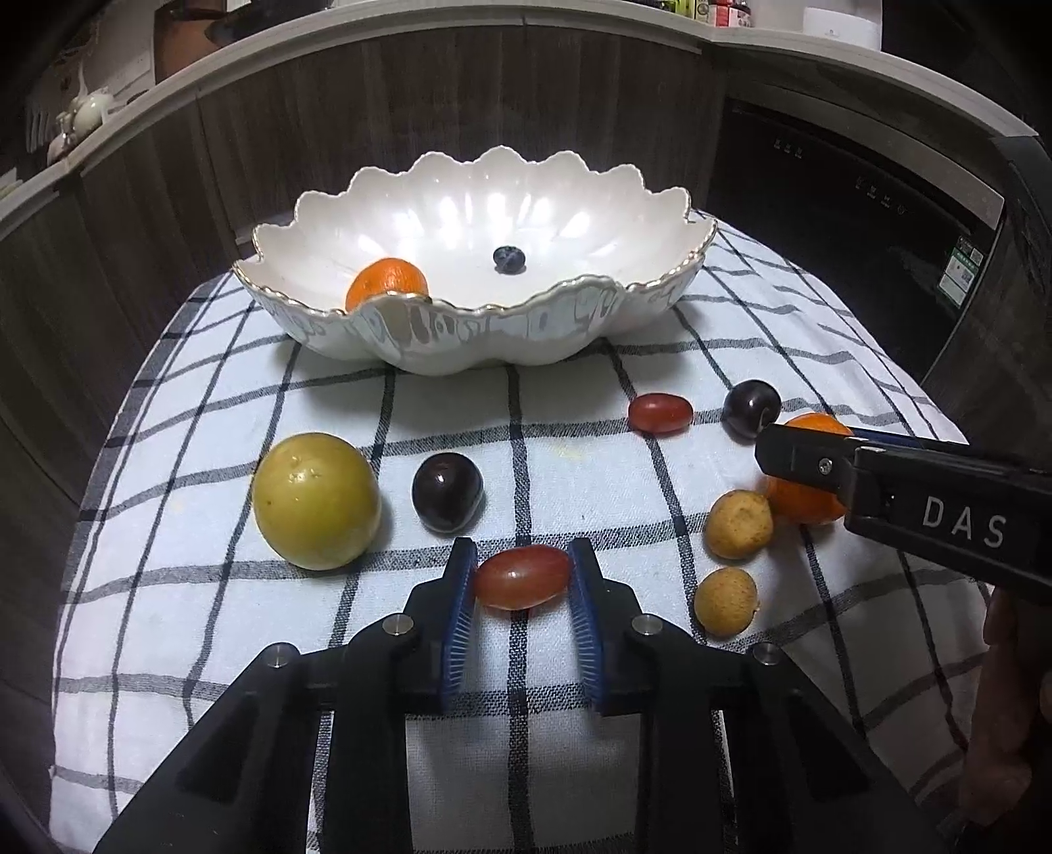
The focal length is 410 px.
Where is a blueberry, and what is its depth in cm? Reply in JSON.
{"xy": [508, 258], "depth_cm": 24.2}
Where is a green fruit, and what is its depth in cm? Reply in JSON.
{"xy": [316, 510], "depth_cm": 11.2}
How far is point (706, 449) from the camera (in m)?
0.168
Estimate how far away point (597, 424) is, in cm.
17.8
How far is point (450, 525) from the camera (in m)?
0.138
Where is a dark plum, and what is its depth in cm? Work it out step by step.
Location: (448, 491)
Opposite edges: (420, 520), (474, 465)
Apparent size = sqrt((474 - 420)^2 + (520 - 465)^2) = 77 px
Actual size ≈ 2.7 cm
Depth = focal length * actual size / apparent size = 410 * 2.7 / 77 = 14.4 cm
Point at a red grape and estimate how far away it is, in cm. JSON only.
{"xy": [523, 579], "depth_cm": 11.1}
